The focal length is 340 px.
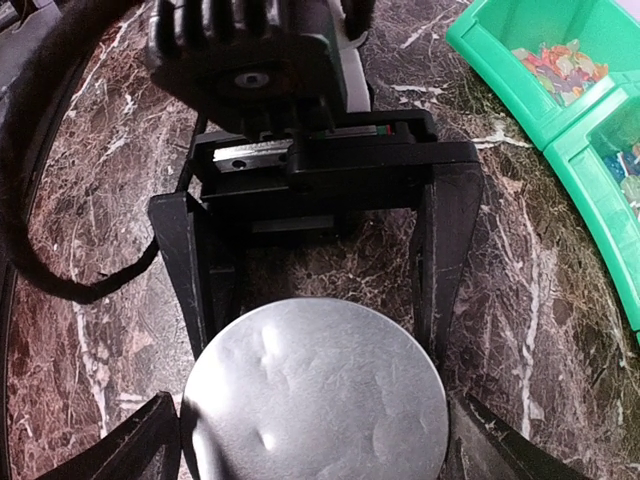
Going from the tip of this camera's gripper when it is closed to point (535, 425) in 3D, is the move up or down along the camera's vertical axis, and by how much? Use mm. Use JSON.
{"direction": "down", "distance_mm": 47}

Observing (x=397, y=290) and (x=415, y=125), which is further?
(x=397, y=290)

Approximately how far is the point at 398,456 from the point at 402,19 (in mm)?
335

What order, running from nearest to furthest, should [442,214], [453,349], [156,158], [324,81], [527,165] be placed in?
1. [324,81]
2. [442,214]
3. [453,349]
4. [527,165]
5. [156,158]

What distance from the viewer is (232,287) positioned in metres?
0.16

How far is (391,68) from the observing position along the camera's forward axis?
241mm

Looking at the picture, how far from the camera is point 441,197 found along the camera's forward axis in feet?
0.36

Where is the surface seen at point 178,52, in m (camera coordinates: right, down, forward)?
(-0.022, -0.031, 0.048)

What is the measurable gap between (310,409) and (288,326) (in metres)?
0.03

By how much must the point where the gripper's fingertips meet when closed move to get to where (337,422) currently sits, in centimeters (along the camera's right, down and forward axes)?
(0.7, 0.0, -0.5)

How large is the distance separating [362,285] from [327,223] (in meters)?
0.04

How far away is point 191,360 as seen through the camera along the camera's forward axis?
0.550 feet

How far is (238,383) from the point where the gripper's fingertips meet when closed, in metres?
0.02

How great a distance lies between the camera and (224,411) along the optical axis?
92mm

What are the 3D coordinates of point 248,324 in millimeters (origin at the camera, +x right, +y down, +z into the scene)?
(-19, 26, 102)

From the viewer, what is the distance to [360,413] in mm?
89

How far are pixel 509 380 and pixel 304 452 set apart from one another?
125 millimetres

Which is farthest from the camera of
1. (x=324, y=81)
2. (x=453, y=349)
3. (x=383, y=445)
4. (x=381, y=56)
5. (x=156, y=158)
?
(x=381, y=56)

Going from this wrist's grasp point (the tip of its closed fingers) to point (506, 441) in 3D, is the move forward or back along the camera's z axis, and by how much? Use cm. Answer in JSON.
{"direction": "back", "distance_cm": 3.2}

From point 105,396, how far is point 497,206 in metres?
0.26

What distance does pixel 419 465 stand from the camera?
81 mm

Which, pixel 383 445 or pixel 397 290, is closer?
pixel 383 445

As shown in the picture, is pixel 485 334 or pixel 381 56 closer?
pixel 485 334

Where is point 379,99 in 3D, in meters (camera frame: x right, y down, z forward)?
(0.049, -0.101, 0.228)

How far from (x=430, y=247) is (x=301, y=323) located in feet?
0.16

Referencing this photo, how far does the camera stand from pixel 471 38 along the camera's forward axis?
0.20 m

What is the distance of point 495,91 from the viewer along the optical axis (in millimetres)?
194
